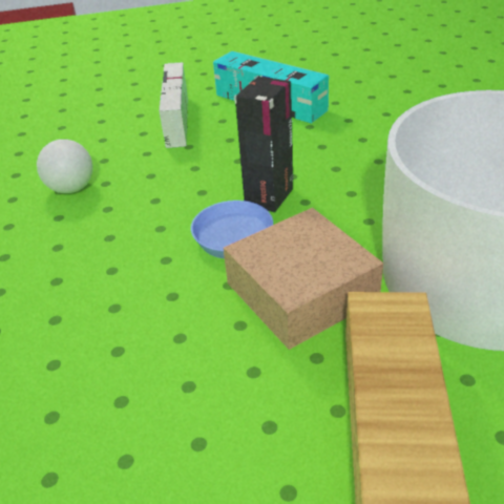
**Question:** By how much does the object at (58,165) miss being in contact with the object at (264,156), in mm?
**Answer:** 126mm

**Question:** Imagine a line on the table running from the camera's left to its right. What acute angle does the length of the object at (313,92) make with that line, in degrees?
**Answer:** 37 deg

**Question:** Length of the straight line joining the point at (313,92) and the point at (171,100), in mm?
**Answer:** 127mm

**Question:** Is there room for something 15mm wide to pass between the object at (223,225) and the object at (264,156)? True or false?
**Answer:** False

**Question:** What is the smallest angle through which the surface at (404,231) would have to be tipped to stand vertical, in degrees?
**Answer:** 2 deg

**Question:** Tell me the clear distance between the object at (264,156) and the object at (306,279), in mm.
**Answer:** 46mm

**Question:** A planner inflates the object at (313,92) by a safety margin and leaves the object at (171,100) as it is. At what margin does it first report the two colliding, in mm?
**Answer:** 29mm

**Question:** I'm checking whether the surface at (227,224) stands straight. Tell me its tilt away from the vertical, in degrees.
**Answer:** 90 deg

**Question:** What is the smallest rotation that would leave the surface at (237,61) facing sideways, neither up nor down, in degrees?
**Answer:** 89 deg

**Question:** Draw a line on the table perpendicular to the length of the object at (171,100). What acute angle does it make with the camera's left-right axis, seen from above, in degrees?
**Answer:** 1 deg

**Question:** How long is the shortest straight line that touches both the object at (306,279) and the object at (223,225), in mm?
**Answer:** 12mm

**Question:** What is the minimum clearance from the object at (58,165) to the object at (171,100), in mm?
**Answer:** 70mm

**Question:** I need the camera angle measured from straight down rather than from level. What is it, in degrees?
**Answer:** 50 deg

